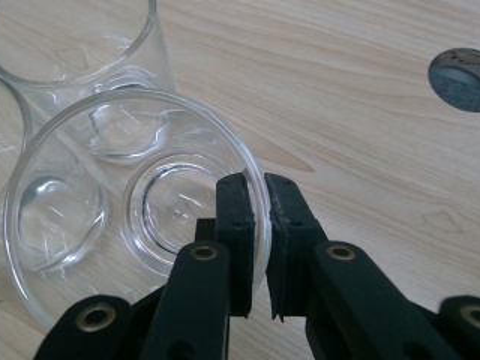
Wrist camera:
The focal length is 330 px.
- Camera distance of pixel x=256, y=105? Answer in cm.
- The camera is 20.9 cm from pixel x=256, y=105.
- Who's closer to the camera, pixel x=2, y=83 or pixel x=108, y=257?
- Pixel x=2, y=83 is nearer the lens.
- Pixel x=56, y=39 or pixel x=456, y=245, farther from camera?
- I'd go with pixel x=56, y=39.
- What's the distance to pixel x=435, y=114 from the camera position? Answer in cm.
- It's 20.3 cm away.
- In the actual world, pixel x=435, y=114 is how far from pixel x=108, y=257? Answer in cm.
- Roughly 20.9 cm.
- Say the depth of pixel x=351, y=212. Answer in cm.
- 18.3 cm.
